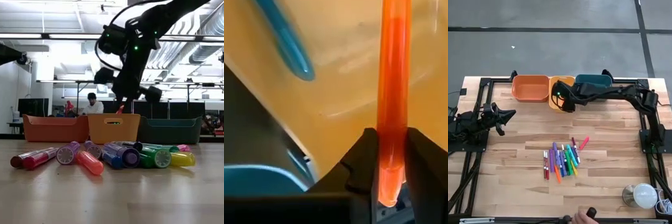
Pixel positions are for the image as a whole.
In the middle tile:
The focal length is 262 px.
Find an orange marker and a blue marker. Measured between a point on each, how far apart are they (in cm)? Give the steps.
Orange marker: pixel (393, 77), depth ~ 9.8 cm
Blue marker: pixel (274, 21), depth ~ 14.3 cm
Gap across the image ~ 7.0 cm
Depth gap = 14.3 - 9.8 = 4.5 cm
Straight-line distance = sqrt(gap across the image**2 + depth gap**2) = sqrt(7.0**2 + 4.5**2) = 8.3 cm
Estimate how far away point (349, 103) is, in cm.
23.3
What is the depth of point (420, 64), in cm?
22.9
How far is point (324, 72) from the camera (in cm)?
19.4
